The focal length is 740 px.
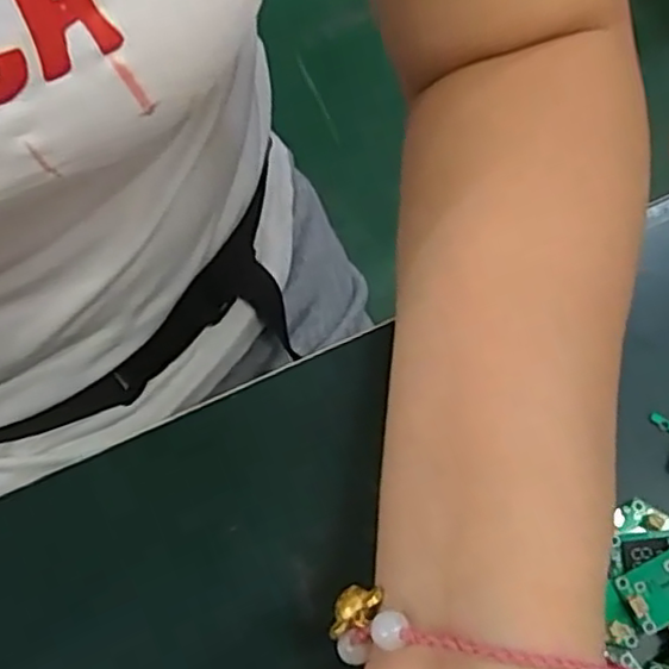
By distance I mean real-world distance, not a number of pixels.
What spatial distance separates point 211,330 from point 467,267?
0.639 ft

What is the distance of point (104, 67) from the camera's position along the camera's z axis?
6.33 inches

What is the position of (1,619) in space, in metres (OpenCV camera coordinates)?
(-0.102, 0.089, 0.229)

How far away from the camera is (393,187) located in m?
0.506

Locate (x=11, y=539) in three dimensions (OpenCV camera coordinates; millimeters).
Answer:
(-101, 65, 236)

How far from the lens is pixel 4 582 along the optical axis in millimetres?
233

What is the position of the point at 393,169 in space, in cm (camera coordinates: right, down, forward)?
(4.1, -10.8, 50.5)

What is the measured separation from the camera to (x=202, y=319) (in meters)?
0.356

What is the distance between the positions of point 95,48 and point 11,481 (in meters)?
0.234

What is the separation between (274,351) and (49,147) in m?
0.233

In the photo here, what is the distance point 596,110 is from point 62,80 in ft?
0.501

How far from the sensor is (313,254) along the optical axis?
432 mm

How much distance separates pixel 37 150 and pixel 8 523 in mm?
126

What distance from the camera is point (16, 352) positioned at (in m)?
0.280

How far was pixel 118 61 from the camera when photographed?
0.162m

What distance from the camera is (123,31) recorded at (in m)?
0.158

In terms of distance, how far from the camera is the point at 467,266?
19.2 centimetres
